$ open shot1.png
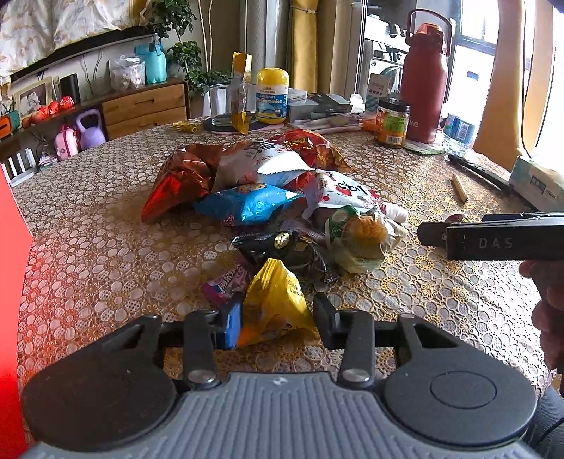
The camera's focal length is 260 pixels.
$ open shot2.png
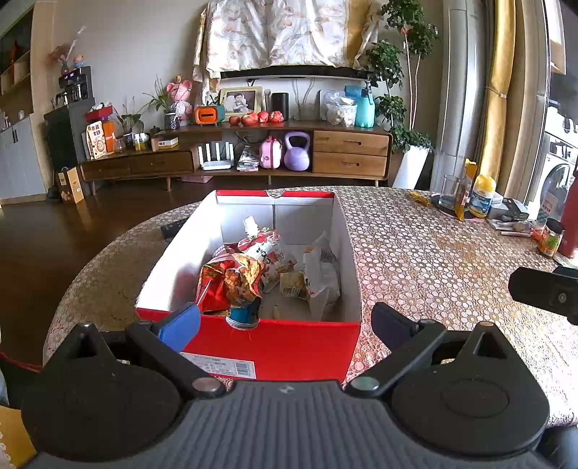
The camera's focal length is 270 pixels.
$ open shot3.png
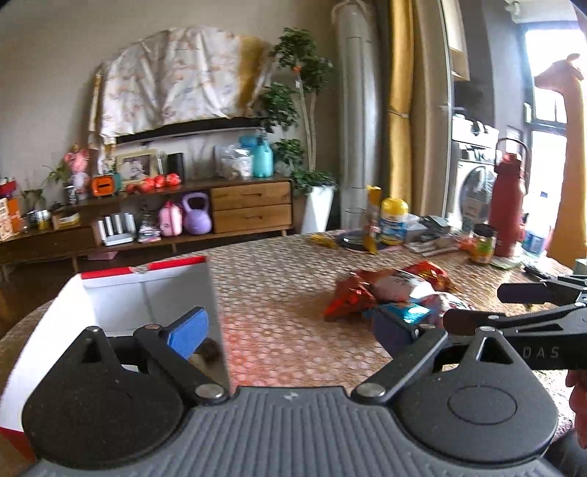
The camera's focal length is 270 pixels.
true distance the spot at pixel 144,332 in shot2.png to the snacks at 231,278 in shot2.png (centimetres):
19.2
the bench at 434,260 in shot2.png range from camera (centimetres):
44.5
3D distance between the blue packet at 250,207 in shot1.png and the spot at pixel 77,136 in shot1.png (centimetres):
157.4
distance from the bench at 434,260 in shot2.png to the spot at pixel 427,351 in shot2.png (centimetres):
43.6
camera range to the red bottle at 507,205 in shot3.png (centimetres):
51.1
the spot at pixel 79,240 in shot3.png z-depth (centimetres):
141.7
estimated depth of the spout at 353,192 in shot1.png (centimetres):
24.0
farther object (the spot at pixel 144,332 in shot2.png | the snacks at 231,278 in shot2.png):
snacks at 231,278 in shot2.png
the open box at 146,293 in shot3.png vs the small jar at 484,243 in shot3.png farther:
small jar
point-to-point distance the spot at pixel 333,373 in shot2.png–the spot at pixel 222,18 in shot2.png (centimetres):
209.5
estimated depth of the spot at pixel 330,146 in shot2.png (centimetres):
161.9
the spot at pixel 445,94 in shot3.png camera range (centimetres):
129.2
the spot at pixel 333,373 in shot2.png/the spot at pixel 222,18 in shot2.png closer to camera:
spot at pixel 333,373 in shot2.png
